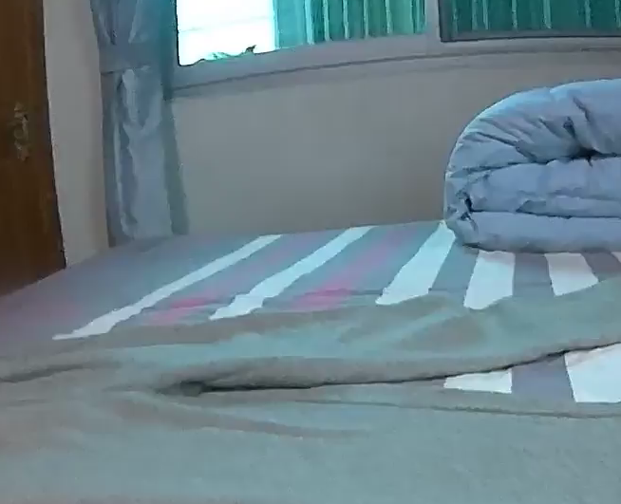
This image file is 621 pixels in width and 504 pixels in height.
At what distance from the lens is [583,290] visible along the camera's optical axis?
27.82 inches

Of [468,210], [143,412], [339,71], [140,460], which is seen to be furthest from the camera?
[339,71]

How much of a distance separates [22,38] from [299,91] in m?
0.95

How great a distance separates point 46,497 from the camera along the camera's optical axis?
396 mm

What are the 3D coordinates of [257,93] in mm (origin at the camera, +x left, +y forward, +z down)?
(163, 2028, -461)

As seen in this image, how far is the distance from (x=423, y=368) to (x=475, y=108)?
1494mm

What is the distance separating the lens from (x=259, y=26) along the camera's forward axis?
81.52 inches

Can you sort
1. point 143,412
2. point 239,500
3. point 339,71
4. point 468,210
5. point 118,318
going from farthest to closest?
point 339,71, point 468,210, point 118,318, point 143,412, point 239,500

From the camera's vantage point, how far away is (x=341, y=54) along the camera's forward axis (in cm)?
197.3

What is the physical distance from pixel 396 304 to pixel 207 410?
11.12 inches

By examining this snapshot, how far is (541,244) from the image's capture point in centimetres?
100.9

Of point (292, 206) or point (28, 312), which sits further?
point (292, 206)

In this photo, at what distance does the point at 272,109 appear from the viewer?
2023 mm

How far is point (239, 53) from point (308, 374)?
1.65 meters

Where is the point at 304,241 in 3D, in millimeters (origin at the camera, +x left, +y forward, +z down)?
(13, 1427, -21)

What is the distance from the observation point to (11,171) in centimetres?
217.6

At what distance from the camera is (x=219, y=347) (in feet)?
2.23

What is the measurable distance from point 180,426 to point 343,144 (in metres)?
1.56

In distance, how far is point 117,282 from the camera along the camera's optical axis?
1.20m

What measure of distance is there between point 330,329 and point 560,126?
1.829ft

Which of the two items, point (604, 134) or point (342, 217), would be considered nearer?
point (604, 134)

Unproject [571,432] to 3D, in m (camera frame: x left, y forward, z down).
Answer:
(-0.160, 0.407, 0.111)

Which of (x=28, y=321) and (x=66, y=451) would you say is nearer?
(x=66, y=451)
